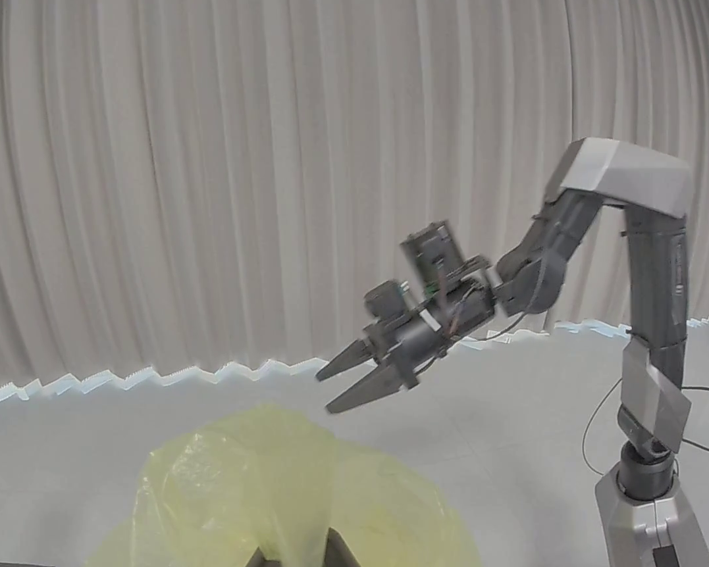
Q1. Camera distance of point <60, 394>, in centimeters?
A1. Roughly 121.0cm.

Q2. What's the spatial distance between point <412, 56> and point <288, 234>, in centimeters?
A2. Looks like 88.1cm.

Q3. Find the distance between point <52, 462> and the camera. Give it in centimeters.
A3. Depth: 79.9cm.

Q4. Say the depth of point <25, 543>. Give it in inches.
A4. Close to 19.1in.

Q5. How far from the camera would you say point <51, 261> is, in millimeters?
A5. Roughly 1117mm.

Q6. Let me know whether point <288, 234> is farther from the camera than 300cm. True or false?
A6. False.

